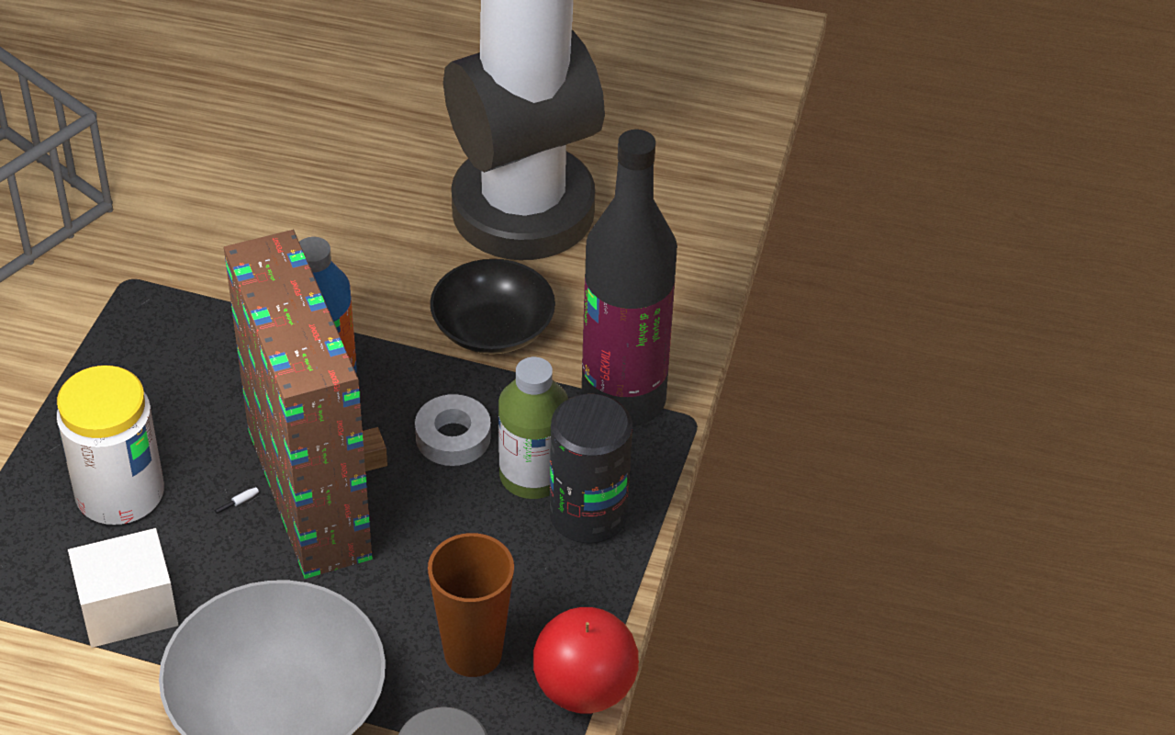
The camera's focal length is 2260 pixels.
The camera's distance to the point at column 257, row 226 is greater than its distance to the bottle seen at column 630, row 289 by 29 cm.
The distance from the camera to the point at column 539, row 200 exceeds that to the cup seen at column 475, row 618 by 37 cm.
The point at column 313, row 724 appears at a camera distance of 177 cm.
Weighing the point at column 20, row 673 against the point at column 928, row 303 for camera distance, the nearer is the point at column 20, row 673.
